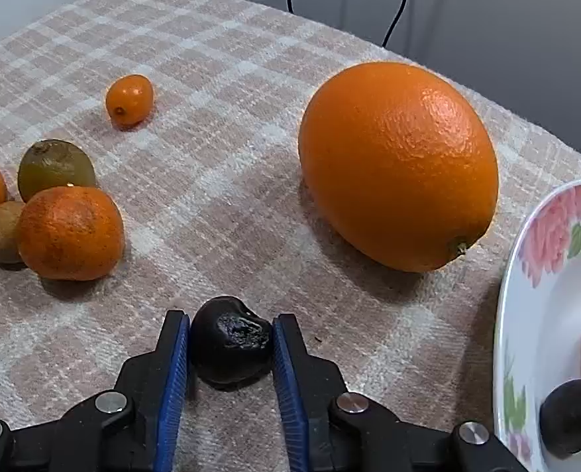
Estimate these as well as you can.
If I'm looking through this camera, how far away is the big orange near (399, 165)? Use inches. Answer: 4.4 inches.
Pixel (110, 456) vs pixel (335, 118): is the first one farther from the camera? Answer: No.
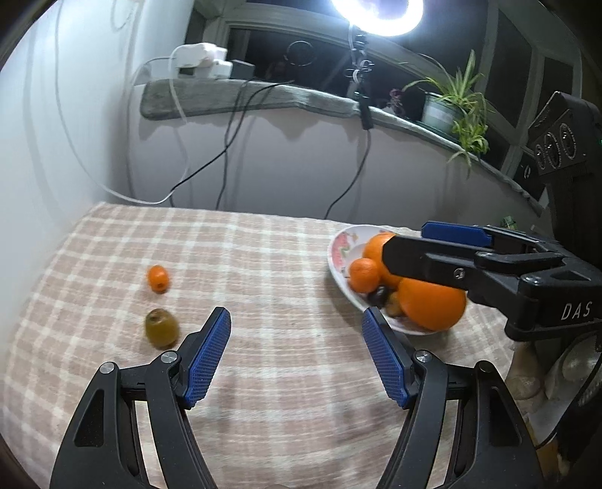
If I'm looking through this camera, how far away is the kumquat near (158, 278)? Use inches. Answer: 7.9 inches.
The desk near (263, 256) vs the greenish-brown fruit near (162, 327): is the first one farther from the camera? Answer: Yes.
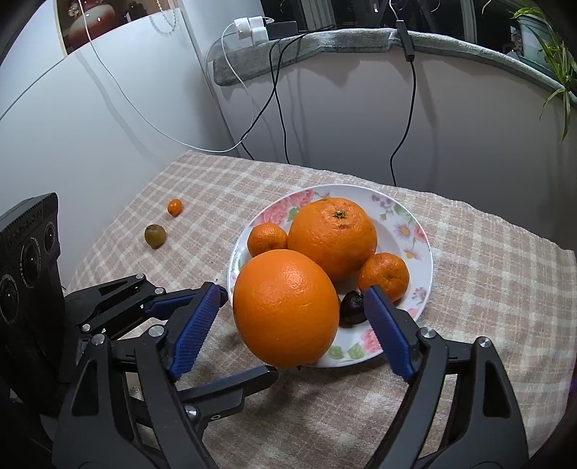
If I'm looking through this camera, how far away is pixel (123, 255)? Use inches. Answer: 11.5 inches.
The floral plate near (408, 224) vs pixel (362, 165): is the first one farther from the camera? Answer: No.
